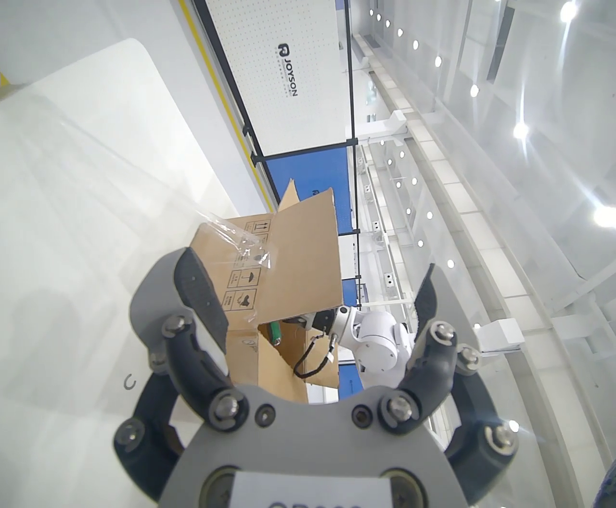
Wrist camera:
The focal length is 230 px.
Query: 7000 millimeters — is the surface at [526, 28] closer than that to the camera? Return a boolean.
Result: True
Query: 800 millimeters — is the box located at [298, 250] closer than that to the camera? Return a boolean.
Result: True
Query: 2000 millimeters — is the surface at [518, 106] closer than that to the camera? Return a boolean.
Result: False
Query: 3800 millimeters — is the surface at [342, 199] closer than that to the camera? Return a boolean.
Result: True
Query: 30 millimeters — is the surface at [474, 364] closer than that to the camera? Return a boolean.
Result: False
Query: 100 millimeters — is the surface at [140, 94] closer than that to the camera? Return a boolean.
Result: False
